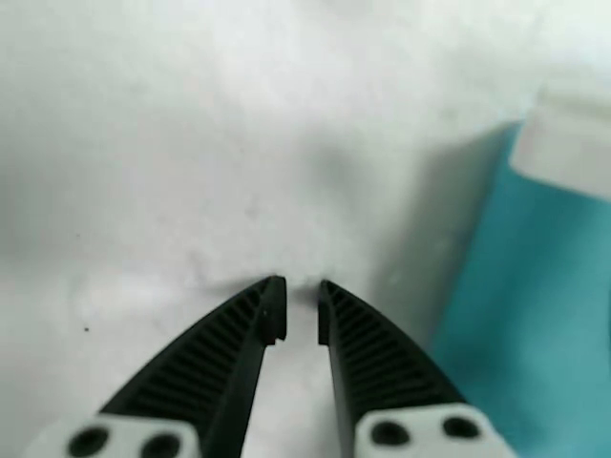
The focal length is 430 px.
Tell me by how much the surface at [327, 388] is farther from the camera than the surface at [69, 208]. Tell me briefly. About 3.2 centimetres.
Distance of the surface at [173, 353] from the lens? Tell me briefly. About 9.6 centimetres.
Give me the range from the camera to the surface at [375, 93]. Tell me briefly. About 11.9 centimetres.
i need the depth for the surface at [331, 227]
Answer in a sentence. The camera is 13.5 centimetres from the surface at [331, 227].
